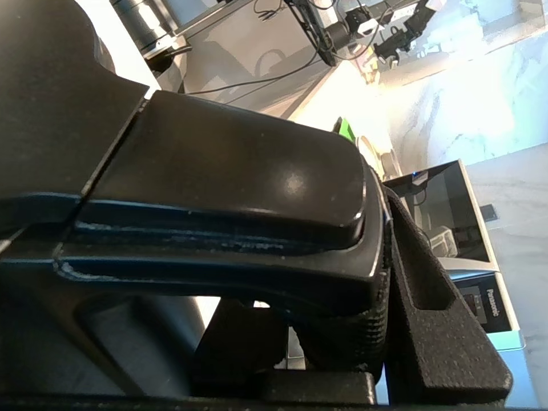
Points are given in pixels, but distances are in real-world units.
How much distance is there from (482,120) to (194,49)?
1.189 m

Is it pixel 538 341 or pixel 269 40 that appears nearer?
pixel 538 341

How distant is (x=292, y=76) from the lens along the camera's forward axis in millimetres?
1382

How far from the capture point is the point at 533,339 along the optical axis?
2.546 ft

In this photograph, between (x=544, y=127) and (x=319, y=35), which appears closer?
(x=319, y=35)

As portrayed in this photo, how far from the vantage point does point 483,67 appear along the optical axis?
1.333m

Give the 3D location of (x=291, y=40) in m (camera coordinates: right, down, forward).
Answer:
(0.065, -0.591, 1.324)

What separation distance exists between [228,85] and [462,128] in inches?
38.29

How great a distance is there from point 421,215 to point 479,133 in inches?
38.57

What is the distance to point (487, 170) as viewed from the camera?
141.6 centimetres

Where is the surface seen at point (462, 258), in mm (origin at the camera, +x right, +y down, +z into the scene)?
(283, 80, 529)

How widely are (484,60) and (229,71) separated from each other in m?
0.981

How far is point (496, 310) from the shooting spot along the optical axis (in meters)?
0.443

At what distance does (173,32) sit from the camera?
117.3 centimetres

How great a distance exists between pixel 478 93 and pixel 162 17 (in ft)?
3.834

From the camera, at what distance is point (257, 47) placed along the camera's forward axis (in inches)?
54.75

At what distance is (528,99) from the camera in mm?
1335

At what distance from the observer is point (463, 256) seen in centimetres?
54.2

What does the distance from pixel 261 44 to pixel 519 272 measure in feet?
3.751

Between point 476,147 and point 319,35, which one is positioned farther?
point 476,147

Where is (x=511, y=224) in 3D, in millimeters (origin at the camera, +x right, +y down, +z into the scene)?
(749, 60, 1101)
